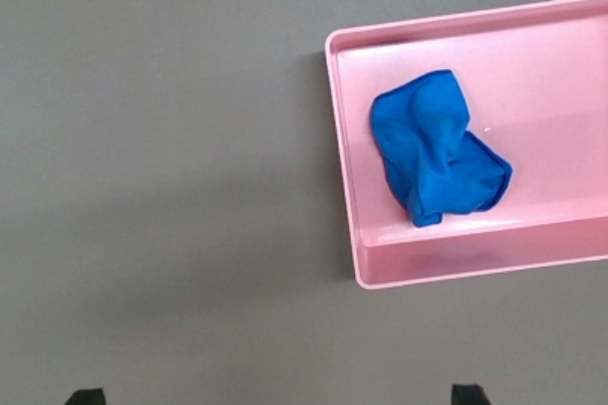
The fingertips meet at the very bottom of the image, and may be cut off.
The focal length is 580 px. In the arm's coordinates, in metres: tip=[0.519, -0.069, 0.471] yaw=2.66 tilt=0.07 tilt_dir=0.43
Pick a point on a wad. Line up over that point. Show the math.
Wad: at (435, 146)
Going straight down, the gripper lands at: (322, 165)
Offset right in the image ≈ 0.110 m
Offset up in the image ≈ 0.027 m
Image right, in the arm's axes = (cos(yaw), sin(yaw)) = (cos(2.66), sin(2.66)) = (-0.886, 0.463)
Image up, in the arm's axes = (-sin(yaw), cos(yaw)) = (-0.463, -0.886)
Move = offset right × image right + offset up × image up = 0.110 × (-0.886, 0.463) + 0.027 × (-0.463, -0.886) = (-0.110, 0.027) m
Target = tip + move = (0.519, -0.069) + (-0.110, 0.027) = (0.409, -0.042) m
Distance to move = √((-0.110)² + 0.027²) = 0.113 m
Lined up before the move (within 0.02 m)? 0.113 ≥ 0.02, so no
